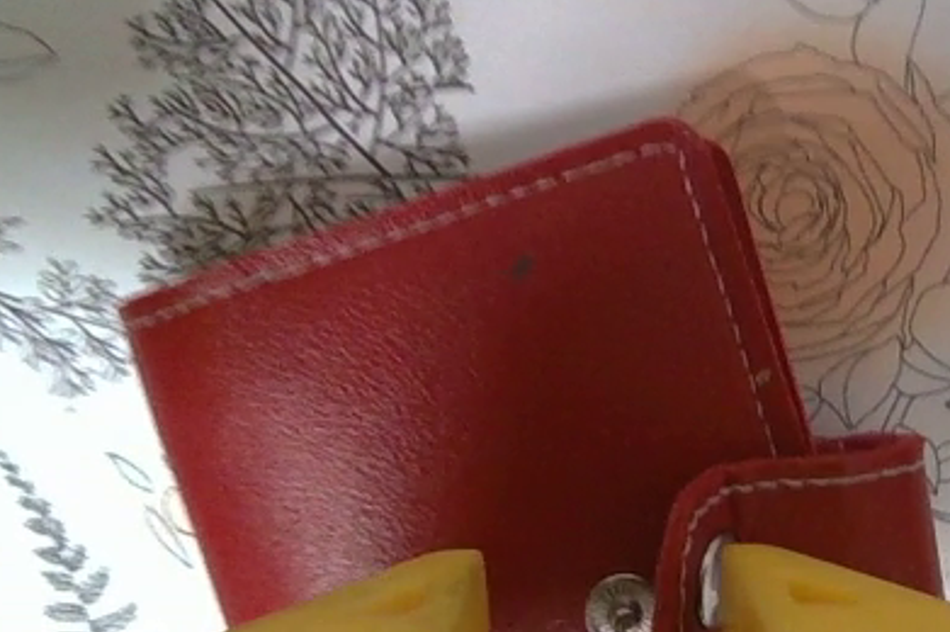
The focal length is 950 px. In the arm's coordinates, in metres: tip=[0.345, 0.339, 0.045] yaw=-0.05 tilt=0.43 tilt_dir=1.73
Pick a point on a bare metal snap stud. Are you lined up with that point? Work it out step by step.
Bare metal snap stud: at (623, 616)
Where the gripper would land: (609, 571)
Gap right in the picture ≈ 0.001 m
Gap up in the picture ≈ -0.005 m
Picture right, in the arm's axes = (cos(yaw), sin(yaw)) = (cos(-0.05), sin(-0.05)) = (0.999, -0.050)
Picture up, in the arm's axes = (-sin(yaw), cos(yaw)) = (0.050, 0.999)
Move = gap right × picture right + gap up × picture up = 0.001 × (0.999, -0.050) + (-0.005) × (0.050, 0.999) = (0.001, -0.005) m
Goal = tip + move = (0.345, 0.339) + (0.001, -0.005) = (0.346, 0.334) m
Length of the move = √(0.001² + (-0.005)²) = 0.005 m
Lined up (within 0.02 m)? 0.005 < 0.02, so yes
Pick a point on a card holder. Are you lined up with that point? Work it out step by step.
Card holder: at (465, 375)
Where the gripper would land: (609, 571)
Gap right in the picture ≈ -0.015 m
Gap up in the picture ≈ 0.020 m
Picture right, in the arm's axes = (cos(yaw), sin(yaw)) = (cos(-0.05), sin(-0.05)) = (0.999, -0.050)
Picture up, in the arm's axes = (-sin(yaw), cos(yaw)) = (0.050, 0.999)
Move = gap right × picture right + gap up × picture up = -0.015 × (0.999, -0.050) + 0.020 × (0.050, 0.999) = (-0.014, 0.021) m
Goal = tip + move = (0.345, 0.339) + (-0.014, 0.021) = (0.331, 0.360) m
Length of the move = √((-0.014)² + 0.021²) = 0.025 m
Lined up (within 0.02 m)? 0.025 ≥ 0.02, so no
